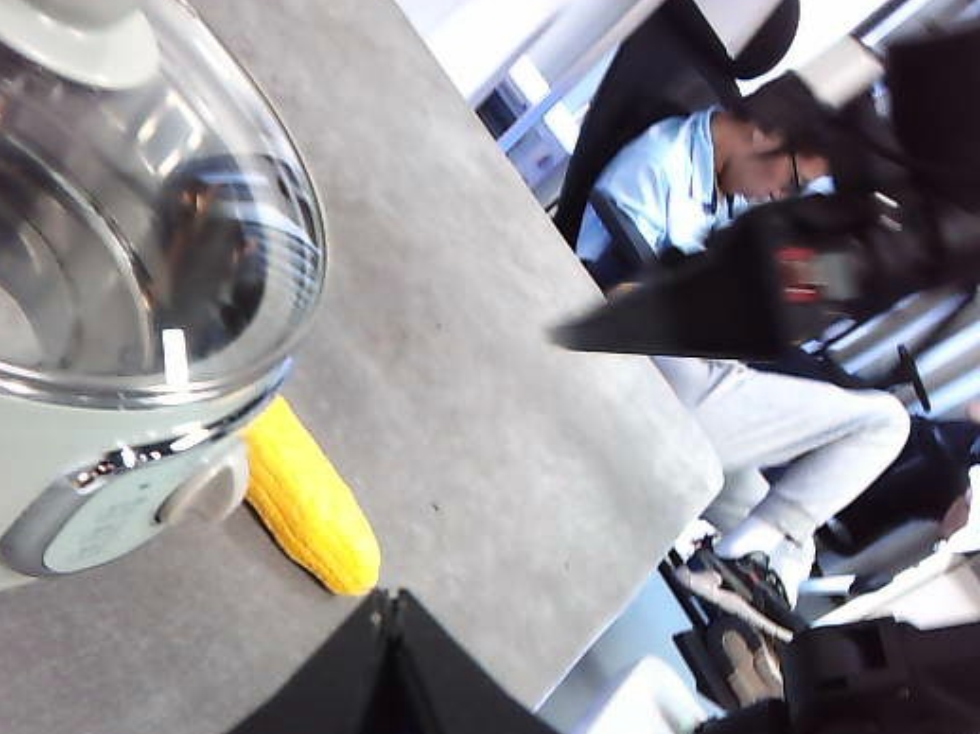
Should the operator aim the camera further left or right to push the lid out of the frame sooner?
[A] left [B] right
B
Would nudging the corn rightward in the camera's view give it more room from the lid?
[A] no [B] yes
B
After turning the picture upside down, would the lid end up nearer the top edge than the corn?
[A] no [B] yes
A
